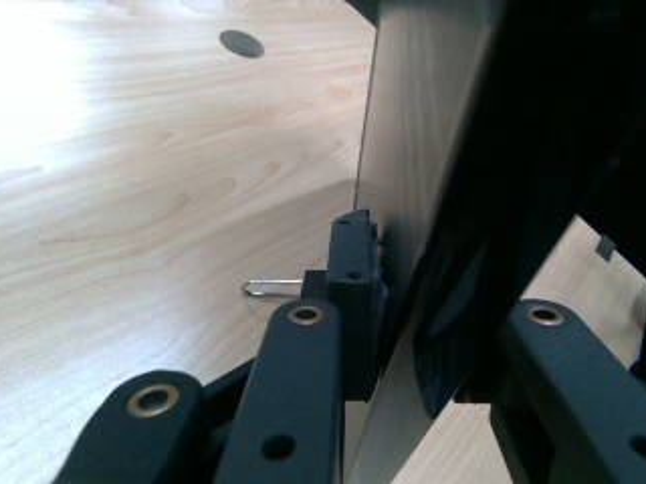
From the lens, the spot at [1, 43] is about 36 cm away.
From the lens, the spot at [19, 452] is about 21 cm away.
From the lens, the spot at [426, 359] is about 8 cm away.
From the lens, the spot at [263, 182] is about 37 cm away.
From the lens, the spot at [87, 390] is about 24 cm away.
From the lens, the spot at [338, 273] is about 9 cm away.
